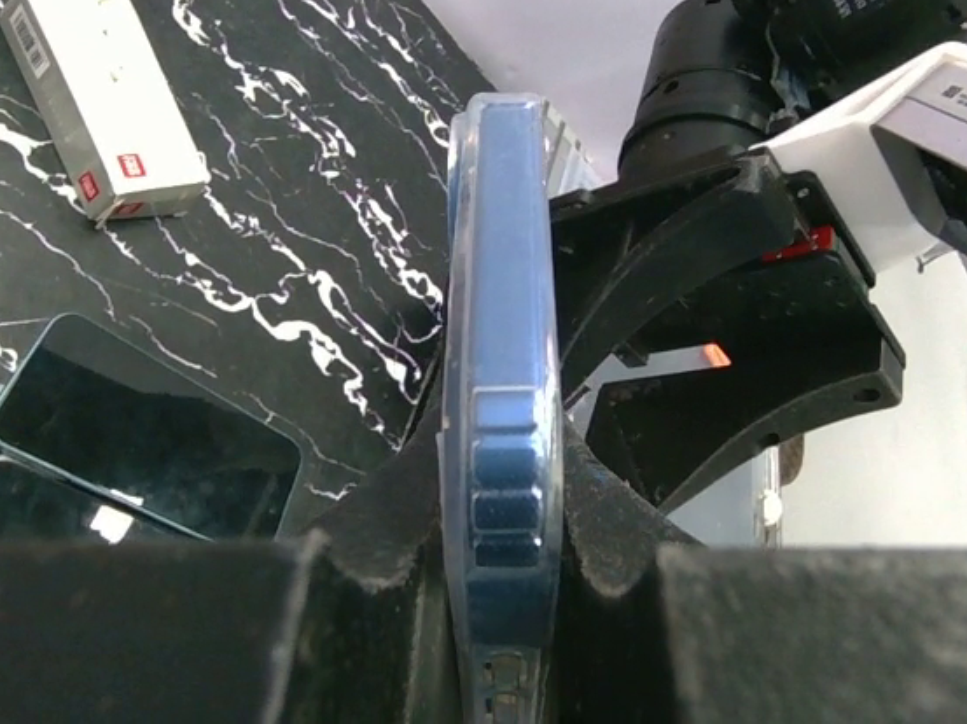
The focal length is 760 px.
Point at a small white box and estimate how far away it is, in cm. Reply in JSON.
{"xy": [72, 28], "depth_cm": 37.0}
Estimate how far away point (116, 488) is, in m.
0.34
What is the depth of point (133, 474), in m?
0.35
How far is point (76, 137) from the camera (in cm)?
36.7
